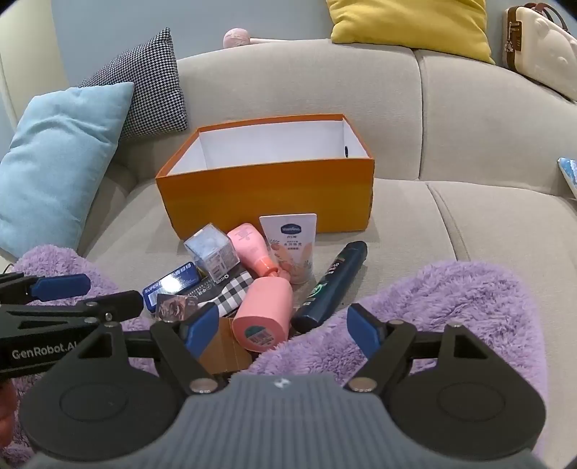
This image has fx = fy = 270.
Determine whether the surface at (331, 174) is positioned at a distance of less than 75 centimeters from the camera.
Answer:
Yes
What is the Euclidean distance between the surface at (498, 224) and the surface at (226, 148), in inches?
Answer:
It comes to 22.0 inches.
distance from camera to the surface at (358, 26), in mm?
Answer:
That's 434 millimeters.
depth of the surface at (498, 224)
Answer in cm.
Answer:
It's about 39.3 centimeters away.
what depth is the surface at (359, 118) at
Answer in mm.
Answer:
It's roughly 522 millimeters from the lens.
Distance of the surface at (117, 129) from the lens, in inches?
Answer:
Estimated at 19.9 inches.
